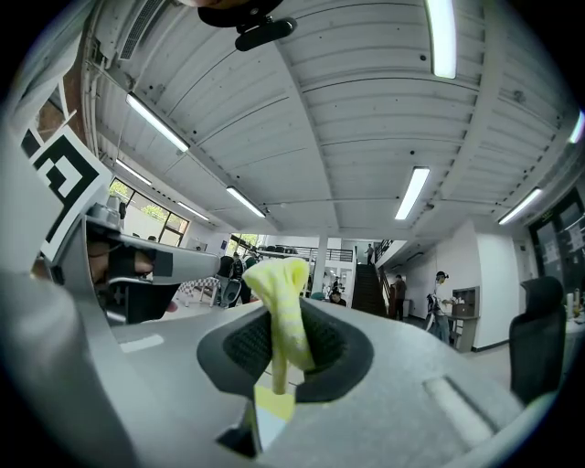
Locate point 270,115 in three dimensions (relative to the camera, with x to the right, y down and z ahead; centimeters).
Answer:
(-23.2, -140.6, 139.4)

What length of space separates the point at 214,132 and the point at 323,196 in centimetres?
222.9

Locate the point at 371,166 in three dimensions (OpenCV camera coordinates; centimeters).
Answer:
(121.7, -94.1, 175.7)

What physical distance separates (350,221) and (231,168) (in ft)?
9.90

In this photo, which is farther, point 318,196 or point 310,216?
point 310,216

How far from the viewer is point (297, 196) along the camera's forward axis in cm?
287.3

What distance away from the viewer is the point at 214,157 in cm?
219.6

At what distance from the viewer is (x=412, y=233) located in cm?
288.1

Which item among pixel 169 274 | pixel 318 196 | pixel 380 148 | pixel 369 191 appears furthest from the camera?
pixel 318 196

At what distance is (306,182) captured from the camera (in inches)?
95.05

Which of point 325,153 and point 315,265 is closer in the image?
point 325,153

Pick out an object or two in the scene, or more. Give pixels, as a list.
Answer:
- yellow cloth [279,280]

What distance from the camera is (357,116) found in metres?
1.18

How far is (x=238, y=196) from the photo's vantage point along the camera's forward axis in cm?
264.9

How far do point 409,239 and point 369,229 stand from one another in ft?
3.63

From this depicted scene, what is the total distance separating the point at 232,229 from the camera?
16.478 ft

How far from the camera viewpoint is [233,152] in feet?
6.65

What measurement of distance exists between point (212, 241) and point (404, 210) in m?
6.25
